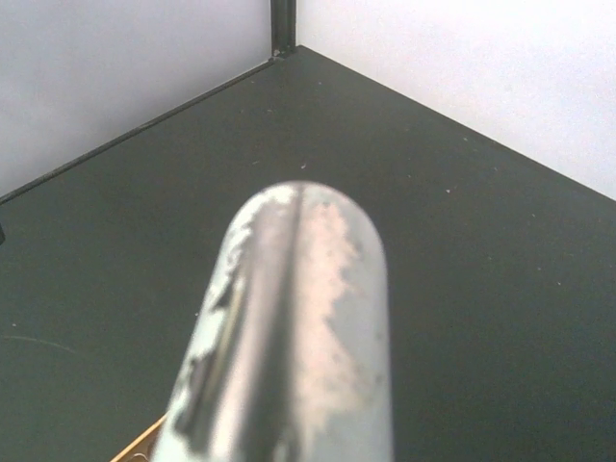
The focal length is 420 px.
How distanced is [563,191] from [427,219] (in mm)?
157

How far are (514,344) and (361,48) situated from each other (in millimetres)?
440

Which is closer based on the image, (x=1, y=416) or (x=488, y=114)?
(x=1, y=416)

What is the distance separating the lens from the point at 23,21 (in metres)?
0.408

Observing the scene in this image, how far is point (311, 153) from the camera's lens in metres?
0.491

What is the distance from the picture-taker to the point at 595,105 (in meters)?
0.444

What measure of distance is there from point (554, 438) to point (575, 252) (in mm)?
182

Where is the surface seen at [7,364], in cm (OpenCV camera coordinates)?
(-24.5, 10.9, 31.4)

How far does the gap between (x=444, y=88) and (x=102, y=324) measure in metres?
0.482

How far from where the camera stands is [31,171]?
49.8 centimetres

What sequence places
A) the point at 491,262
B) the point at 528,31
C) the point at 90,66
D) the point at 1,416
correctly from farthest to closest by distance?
the point at 90,66 → the point at 528,31 → the point at 491,262 → the point at 1,416

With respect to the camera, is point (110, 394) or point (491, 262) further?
point (491, 262)

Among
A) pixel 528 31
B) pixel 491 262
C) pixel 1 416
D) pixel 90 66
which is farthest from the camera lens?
pixel 90 66

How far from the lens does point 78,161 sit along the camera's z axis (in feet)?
1.602

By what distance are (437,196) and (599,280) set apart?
0.518 ft

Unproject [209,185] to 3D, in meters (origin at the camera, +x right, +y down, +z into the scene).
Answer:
(-0.110, -0.050, 0.452)

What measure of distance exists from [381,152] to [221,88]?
0.843ft

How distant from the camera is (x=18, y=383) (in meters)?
0.305

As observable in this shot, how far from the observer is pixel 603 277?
0.397 m

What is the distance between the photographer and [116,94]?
1.740 ft

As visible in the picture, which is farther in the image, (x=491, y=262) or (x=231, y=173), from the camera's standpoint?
(x=231, y=173)

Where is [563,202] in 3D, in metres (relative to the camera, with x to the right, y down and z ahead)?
(0.262, -0.029, 0.455)

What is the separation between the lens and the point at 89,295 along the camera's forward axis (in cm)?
35.8
